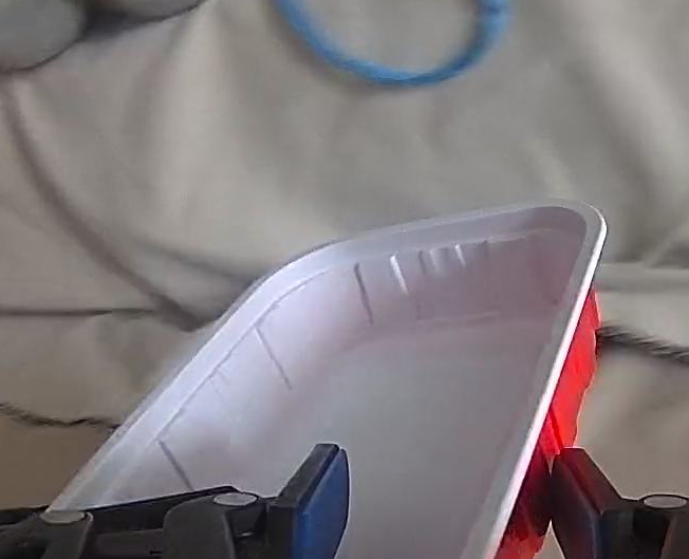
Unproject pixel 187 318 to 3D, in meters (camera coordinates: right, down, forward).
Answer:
(-0.145, 0.036, 0.716)

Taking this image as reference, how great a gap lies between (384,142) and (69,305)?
40.5 centimetres

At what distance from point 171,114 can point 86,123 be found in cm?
9.5

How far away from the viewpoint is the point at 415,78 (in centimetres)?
55.2

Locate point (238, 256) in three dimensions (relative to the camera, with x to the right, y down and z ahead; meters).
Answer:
(-0.089, -0.019, 0.661)

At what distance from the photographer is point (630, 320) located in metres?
0.493

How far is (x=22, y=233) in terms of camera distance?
0.791 metres

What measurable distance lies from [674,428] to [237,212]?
0.385 metres

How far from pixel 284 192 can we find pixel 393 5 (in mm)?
178

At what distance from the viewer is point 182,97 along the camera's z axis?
0.624 metres

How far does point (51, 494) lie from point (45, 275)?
286 millimetres

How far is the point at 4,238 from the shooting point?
0.804 m

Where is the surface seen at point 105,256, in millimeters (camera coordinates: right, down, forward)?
(-235, -22, 750)

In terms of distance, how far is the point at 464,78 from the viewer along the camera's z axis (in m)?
0.545

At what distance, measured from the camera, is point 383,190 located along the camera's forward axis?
610 mm

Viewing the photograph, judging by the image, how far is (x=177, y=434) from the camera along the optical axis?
18.7 centimetres

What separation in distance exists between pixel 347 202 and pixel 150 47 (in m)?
0.211

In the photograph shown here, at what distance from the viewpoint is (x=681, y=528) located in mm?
85
